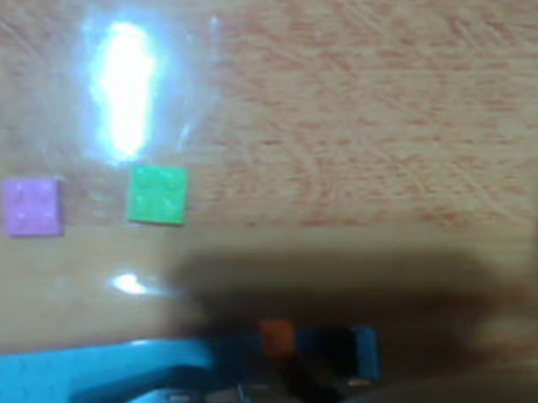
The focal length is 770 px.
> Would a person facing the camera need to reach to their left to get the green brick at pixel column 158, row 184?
no
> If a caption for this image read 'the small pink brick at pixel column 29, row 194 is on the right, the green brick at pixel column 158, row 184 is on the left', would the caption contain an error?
yes
